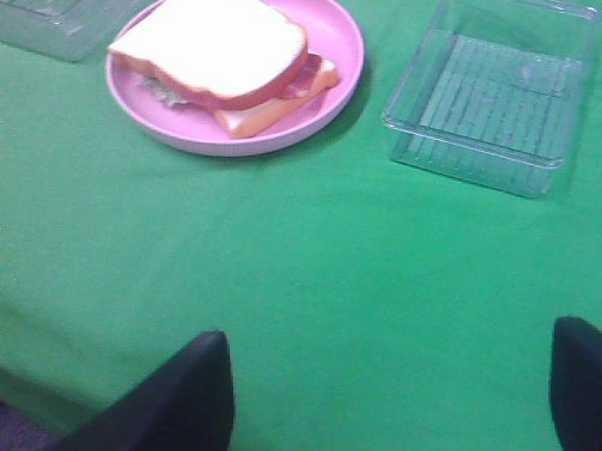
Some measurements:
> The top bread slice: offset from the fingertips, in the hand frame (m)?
Left: 0.127 meters, up: 0.025 meters, forward: 0.398 meters.
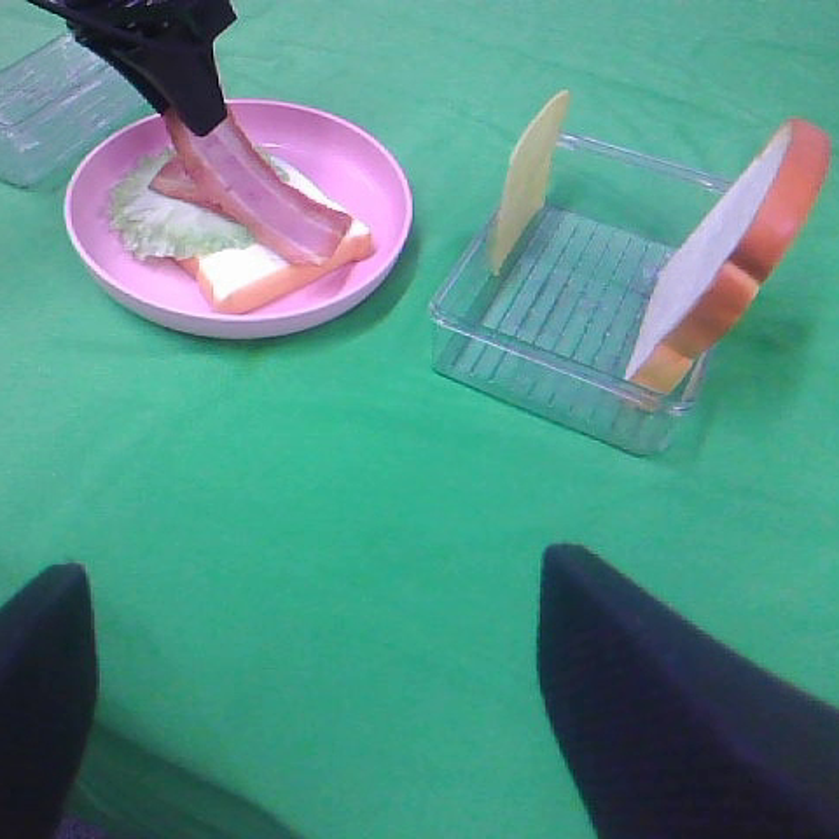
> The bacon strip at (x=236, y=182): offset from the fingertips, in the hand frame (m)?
Left: 0.031 meters, up: 0.002 meters, forward: 0.416 meters.
